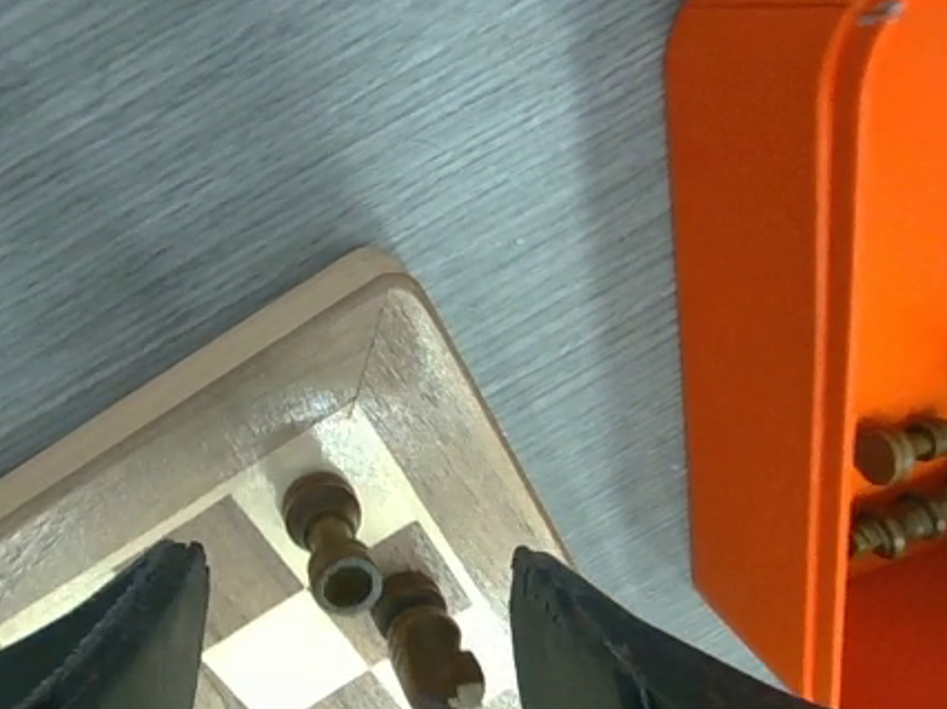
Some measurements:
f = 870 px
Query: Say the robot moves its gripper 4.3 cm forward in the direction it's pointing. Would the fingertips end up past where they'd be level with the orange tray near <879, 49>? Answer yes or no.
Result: no
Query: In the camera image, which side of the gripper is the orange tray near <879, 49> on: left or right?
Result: right
